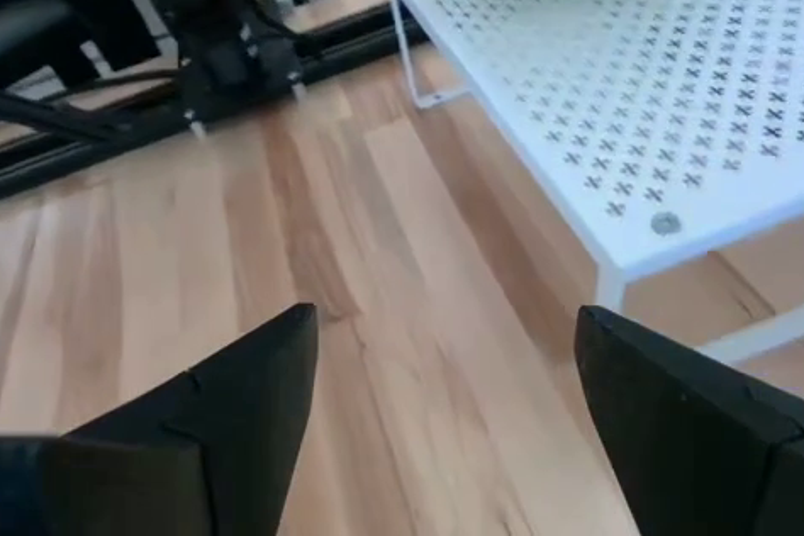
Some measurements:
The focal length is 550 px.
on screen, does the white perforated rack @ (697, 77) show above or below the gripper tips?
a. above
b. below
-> a
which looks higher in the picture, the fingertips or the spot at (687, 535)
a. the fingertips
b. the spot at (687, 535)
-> a
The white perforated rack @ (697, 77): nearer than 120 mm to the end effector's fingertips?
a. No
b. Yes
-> a
